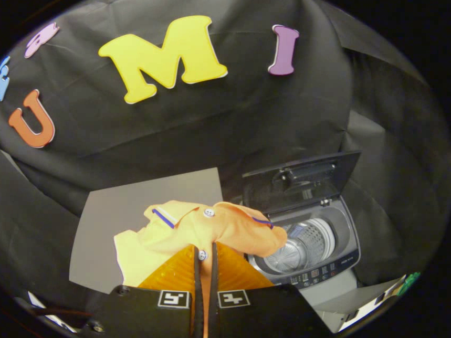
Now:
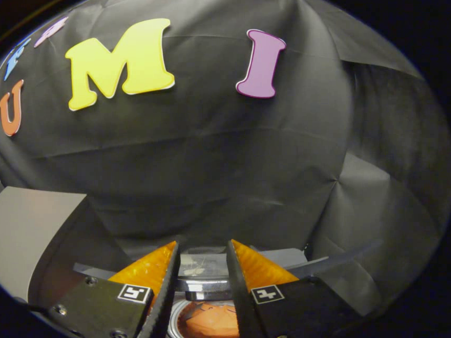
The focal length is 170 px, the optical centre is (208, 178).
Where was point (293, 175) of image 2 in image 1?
[311, 127]
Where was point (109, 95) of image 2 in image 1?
[170, 85]
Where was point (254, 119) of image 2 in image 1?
[280, 89]
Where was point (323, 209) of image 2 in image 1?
[336, 151]
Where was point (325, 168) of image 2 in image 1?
[335, 122]
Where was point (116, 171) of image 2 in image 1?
[179, 144]
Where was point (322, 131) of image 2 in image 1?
[328, 96]
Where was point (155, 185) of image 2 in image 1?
[212, 149]
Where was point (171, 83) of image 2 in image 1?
[225, 73]
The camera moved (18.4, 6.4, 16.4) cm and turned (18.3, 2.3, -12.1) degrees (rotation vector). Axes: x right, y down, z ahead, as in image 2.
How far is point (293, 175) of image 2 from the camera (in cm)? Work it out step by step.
Match in image 1: (311, 127)
Lens distortion: too large to triangulate
Depth by eye ≈ 55.3 cm
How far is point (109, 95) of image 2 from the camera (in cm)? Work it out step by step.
Match in image 1: (170, 85)
Lens distortion: too large to triangulate
Depth by eye ≈ 35.1 cm
